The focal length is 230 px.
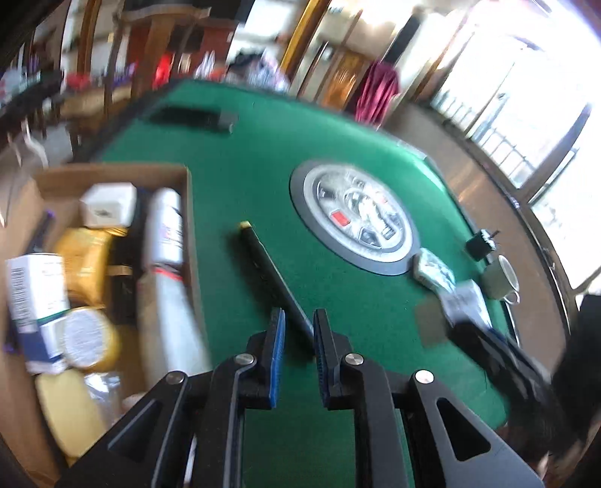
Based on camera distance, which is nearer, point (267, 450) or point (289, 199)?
point (267, 450)

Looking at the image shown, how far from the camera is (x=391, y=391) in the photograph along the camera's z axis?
0.062 m

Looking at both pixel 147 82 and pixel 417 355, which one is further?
pixel 147 82

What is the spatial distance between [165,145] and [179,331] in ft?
0.867

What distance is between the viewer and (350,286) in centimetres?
23.3

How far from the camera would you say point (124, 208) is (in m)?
0.141

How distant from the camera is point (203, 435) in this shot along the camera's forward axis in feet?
0.141

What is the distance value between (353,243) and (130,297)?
23.5 cm

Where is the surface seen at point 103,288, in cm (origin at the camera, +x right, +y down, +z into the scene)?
(-13.7, 2.4, 11.8)

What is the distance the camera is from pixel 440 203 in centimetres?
48.4

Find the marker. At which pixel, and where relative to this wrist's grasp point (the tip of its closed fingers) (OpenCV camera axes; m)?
(270, 270), offset (-0.024, -0.020, 0.069)

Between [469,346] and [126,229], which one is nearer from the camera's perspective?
[469,346]

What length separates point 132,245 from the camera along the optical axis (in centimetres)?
14.7

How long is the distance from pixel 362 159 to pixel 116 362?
1.604 ft

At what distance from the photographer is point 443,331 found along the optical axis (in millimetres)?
108

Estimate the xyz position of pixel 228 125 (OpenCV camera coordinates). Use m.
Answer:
(-0.113, -0.205, 0.318)

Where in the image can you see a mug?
(501, 277)

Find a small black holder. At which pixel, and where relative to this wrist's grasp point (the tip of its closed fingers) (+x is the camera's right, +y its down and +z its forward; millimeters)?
(479,244), offset (395, -55, 262)

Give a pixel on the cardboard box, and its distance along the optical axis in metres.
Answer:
(112, 172), 0.152 metres

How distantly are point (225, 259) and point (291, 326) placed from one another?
0.270 feet

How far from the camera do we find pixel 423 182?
51.2cm
